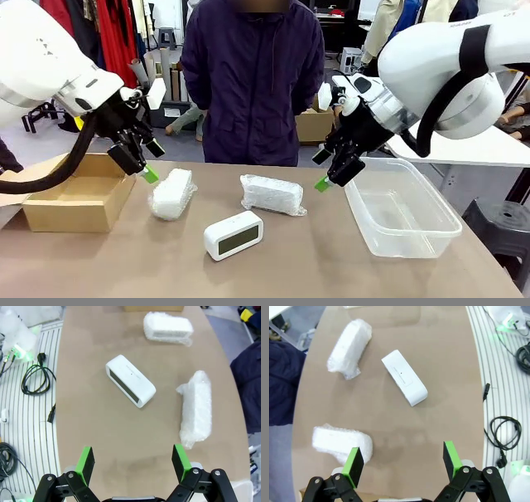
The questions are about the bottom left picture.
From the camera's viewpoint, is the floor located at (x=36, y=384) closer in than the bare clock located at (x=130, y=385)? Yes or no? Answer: no
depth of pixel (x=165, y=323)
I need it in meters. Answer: About 0.382m from the camera.
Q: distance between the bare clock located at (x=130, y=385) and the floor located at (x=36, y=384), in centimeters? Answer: It's about 45.2cm.
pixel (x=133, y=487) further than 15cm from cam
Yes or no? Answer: yes
